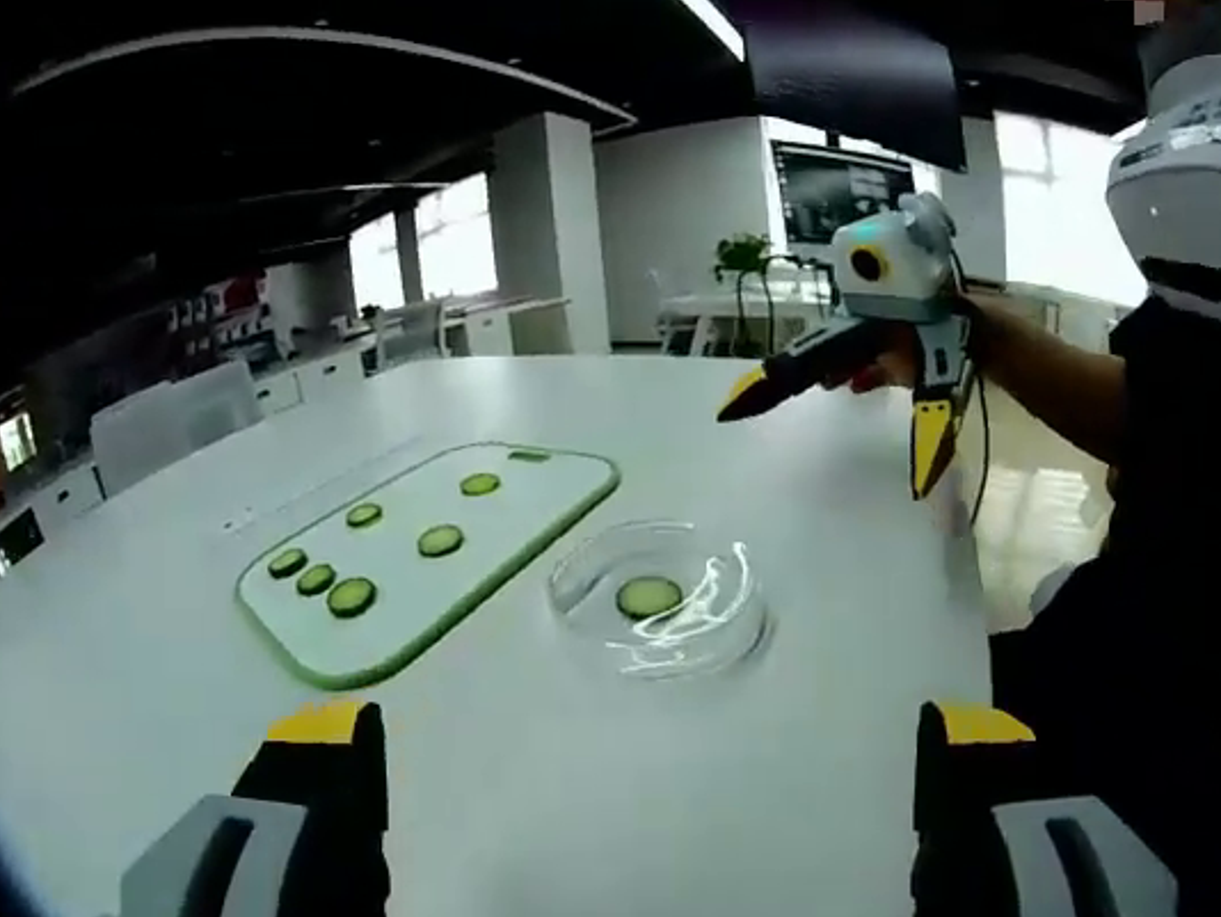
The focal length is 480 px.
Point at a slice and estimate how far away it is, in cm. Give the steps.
Location: (650, 595)
Edges: (616, 597), (682, 597)
Size in pixels = 682 - 616 = 66 px
Real size ≈ 3.3 cm
Depth = focal length · real size / size in pixels = 480 · 3.3 / 66 = 24.0 cm
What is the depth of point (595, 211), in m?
4.333
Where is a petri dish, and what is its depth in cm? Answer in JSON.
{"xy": [712, 630], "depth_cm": 22.2}
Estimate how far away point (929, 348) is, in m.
0.251
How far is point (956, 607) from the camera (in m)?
0.208
